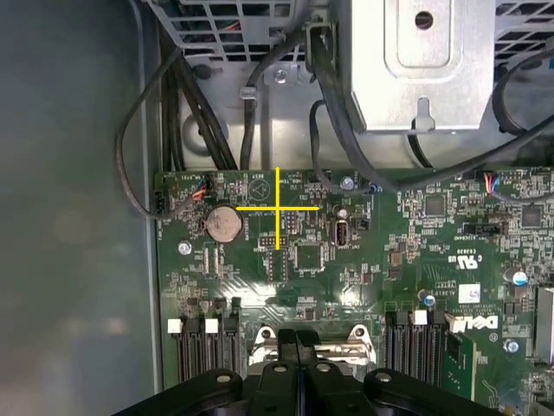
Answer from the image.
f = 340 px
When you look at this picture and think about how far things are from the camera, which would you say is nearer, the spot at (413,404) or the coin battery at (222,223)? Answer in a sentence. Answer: Comparing the spot at (413,404) with the coin battery at (222,223), the nearer to the camera is the spot at (413,404).
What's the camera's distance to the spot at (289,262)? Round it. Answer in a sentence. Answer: The z-distance from the camera to the spot at (289,262) is 8 inches.
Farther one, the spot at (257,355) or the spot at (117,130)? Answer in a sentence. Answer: Given the spot at (257,355) and the spot at (117,130), the farther one from the lens is the spot at (257,355).
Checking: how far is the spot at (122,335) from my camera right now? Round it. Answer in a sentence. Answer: From the viewpoint of this photo, the spot at (122,335) is 6 inches away.
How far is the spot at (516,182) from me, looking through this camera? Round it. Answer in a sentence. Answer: The z-distance from the camera to the spot at (516,182) is 8 inches.
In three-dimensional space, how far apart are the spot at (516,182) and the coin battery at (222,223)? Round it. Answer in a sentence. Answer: The direct distance between the spot at (516,182) and the coin battery at (222,223) works out to 7 inches.
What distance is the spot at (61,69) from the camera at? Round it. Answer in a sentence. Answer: The estimated depth of the spot at (61,69) from the camera is 4 inches.
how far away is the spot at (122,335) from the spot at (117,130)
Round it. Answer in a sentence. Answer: A string stretched from the spot at (117,130) to the spot at (122,335) would measure 4 inches.
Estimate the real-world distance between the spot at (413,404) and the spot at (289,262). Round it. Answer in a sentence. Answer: The distance separating the spot at (413,404) and the spot at (289,262) is roughly 5 inches.
